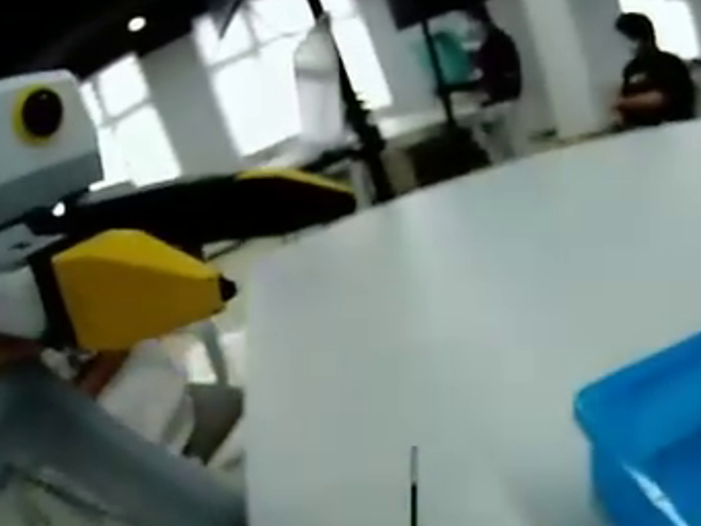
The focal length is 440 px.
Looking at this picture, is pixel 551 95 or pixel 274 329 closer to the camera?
pixel 274 329

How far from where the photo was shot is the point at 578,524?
0.14 meters

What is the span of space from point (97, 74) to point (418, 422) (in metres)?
4.50

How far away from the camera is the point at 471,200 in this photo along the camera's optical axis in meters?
0.59

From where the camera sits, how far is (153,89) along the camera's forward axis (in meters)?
3.56

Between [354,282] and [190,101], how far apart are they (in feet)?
12.66

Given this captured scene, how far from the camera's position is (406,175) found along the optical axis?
266.7 centimetres

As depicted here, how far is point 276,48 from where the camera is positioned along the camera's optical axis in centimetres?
363.6

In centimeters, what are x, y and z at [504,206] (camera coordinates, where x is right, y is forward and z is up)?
(19.2, 52.7, 7.6)

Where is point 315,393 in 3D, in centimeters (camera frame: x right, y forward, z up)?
(-2.6, 29.7, -9.1)

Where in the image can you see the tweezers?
(414, 508)

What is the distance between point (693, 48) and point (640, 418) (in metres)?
6.04

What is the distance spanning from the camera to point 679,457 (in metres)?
0.14

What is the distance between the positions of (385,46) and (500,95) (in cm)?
209.9

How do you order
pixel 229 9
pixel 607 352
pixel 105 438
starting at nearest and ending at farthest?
1. pixel 105 438
2. pixel 607 352
3. pixel 229 9

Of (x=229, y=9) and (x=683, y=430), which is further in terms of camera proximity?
(x=229, y=9)

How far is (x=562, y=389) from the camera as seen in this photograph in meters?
0.21

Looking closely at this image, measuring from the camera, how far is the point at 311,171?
0.73m
